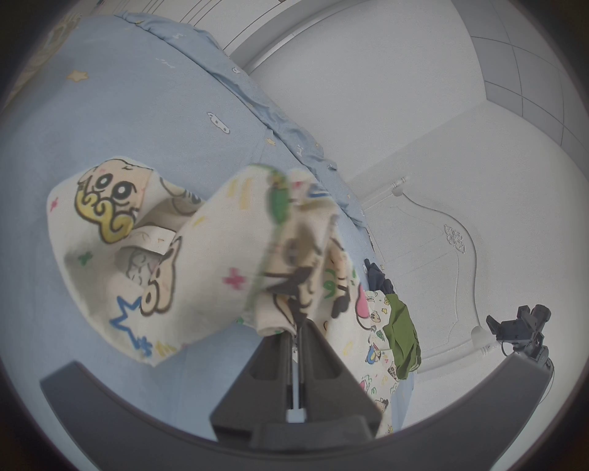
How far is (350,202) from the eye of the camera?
2.627 feet

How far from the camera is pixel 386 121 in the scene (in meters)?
1.258

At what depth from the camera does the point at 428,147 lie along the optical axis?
117.4cm

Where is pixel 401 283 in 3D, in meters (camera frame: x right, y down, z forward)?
(0.696, 0.311, 0.889)

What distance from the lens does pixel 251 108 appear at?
0.409 m

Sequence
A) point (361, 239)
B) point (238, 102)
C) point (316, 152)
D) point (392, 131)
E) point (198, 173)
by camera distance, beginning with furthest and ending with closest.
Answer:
point (392, 131) → point (361, 239) → point (316, 152) → point (238, 102) → point (198, 173)

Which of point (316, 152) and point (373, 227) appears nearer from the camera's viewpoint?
point (316, 152)

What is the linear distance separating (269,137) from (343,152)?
4.661 feet

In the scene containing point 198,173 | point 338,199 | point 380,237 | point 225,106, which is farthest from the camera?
point 380,237

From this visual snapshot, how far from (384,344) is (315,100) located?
66.95 inches

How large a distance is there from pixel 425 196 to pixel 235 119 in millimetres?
1365

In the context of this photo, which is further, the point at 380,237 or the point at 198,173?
the point at 380,237

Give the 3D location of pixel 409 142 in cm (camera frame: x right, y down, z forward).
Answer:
(129.4, -105.1, 138.9)

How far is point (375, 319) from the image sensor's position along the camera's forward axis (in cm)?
35.2

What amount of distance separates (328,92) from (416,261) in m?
1.532

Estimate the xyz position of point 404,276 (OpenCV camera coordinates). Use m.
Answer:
(0.719, 0.265, 0.898)

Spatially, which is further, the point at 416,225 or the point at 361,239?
the point at 416,225

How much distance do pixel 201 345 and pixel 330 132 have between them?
68.73 inches

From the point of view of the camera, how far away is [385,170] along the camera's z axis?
1453 millimetres

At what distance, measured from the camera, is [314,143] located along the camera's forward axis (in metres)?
0.722

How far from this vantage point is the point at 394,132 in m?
1.339

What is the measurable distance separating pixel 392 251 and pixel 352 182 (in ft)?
3.365

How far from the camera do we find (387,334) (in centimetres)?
38.5
